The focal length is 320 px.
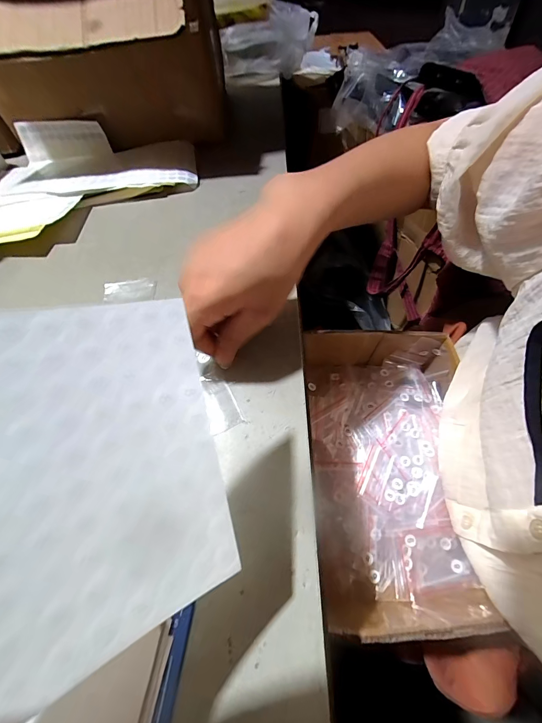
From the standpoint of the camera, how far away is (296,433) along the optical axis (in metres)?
0.231

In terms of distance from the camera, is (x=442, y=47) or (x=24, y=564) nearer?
(x=24, y=564)

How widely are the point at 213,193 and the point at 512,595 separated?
48.3 cm

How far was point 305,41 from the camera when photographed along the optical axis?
621mm

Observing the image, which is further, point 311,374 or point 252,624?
point 311,374

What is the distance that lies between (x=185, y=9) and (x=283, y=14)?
479 mm

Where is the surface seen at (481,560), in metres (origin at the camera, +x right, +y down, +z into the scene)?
(0.162, 0.151, 0.244)

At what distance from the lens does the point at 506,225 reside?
19.9cm

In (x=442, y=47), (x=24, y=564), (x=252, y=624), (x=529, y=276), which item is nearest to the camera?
(x=24, y=564)

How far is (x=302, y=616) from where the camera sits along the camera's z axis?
0.596 ft

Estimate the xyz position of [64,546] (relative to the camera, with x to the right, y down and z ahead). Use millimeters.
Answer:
(-69, 62, 117)

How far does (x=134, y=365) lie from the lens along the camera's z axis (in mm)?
137

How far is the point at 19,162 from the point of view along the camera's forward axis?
479 mm

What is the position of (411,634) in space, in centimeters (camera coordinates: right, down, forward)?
(9.8, 18.7, 22.6)

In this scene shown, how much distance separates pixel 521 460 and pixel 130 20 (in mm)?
517

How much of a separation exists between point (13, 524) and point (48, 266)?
332mm

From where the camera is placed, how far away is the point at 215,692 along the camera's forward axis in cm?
17.0

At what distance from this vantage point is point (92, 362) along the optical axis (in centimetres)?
13.0

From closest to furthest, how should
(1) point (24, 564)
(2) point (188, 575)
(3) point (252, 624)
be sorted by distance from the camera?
(1) point (24, 564)
(2) point (188, 575)
(3) point (252, 624)

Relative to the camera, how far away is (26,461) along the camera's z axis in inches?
4.53

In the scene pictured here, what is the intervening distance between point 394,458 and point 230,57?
0.742 m

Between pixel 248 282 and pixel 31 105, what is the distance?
1.562 feet

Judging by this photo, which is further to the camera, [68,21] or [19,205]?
[19,205]
